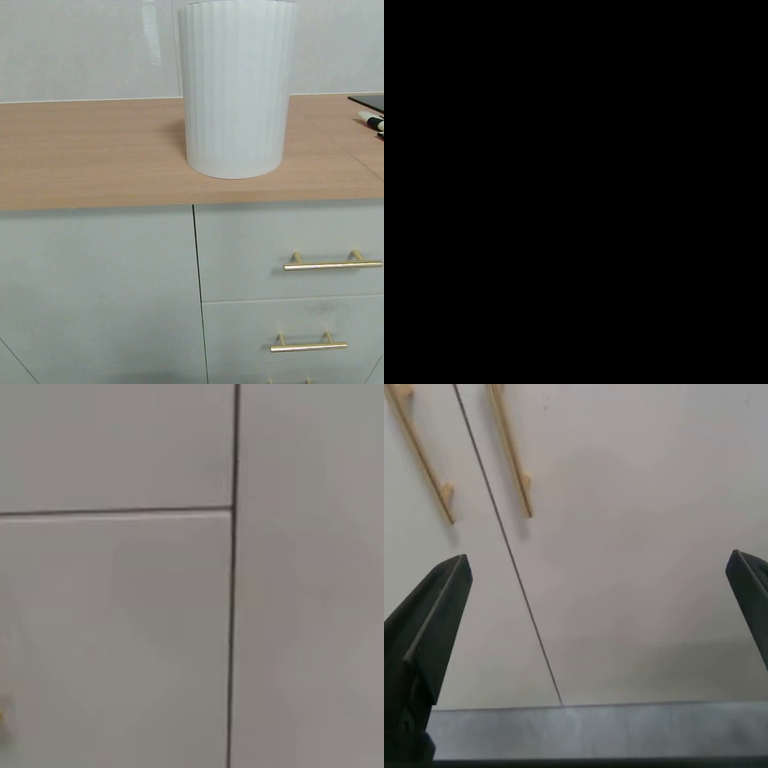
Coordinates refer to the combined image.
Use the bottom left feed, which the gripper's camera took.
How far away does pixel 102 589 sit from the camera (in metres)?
0.395

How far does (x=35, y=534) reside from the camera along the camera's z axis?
37.1cm

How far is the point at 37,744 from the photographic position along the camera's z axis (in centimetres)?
46.5

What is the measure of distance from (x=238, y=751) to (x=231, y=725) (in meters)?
0.025

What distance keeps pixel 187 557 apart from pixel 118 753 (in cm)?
16.0

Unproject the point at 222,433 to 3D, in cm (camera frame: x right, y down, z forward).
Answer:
(1.3, -6.2, 34.4)

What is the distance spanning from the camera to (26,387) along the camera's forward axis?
0.326m

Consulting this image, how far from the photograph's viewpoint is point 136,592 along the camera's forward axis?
39.6cm

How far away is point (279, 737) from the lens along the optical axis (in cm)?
47.5

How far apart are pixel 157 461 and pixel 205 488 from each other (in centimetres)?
2.7

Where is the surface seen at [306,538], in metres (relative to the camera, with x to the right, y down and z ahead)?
(0.057, -0.017, 0.381)

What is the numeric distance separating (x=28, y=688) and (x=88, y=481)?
0.472 ft

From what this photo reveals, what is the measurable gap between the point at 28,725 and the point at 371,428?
26.3 centimetres

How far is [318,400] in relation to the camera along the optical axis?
1.103ft

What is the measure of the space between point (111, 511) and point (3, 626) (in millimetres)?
93

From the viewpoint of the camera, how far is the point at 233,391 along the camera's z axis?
0.332 metres

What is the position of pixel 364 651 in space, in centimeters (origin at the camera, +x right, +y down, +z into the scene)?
(9.9, 4.4, 43.3)

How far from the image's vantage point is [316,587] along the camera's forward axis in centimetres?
40.1
